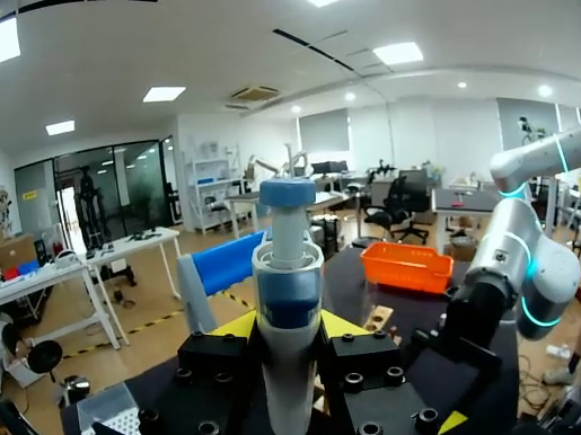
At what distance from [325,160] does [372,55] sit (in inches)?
144.29

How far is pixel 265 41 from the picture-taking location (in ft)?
7.066

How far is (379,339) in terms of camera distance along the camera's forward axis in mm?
69

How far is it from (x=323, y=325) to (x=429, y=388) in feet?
1.354

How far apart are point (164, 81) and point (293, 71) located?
194.0 centimetres

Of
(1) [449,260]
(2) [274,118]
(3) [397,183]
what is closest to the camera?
(1) [449,260]

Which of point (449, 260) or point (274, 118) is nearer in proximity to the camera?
point (449, 260)

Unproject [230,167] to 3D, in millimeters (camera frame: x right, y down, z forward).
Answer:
(-1325, -1121, 5150)

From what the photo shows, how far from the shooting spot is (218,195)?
4908mm

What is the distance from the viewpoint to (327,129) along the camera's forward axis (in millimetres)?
5902

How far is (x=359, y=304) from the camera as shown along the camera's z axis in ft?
2.014

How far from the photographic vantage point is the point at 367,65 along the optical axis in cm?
299.8

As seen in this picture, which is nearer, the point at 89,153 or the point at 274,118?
the point at 89,153

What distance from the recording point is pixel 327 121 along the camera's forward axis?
5847 mm

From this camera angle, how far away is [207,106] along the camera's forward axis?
432.4cm

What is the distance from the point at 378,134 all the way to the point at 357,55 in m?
2.690

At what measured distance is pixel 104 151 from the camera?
4.145 meters

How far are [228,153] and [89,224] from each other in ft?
11.280

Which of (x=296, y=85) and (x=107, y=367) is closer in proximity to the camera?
(x=107, y=367)

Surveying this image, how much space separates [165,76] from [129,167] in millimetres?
3121

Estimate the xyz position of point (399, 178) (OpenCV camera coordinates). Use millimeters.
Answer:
(1240, -446, 2503)

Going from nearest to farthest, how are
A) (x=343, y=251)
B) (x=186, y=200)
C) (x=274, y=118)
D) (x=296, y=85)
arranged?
(x=343, y=251), (x=296, y=85), (x=186, y=200), (x=274, y=118)

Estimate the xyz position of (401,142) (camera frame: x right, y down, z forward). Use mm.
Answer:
(2444, -1670, 4735)
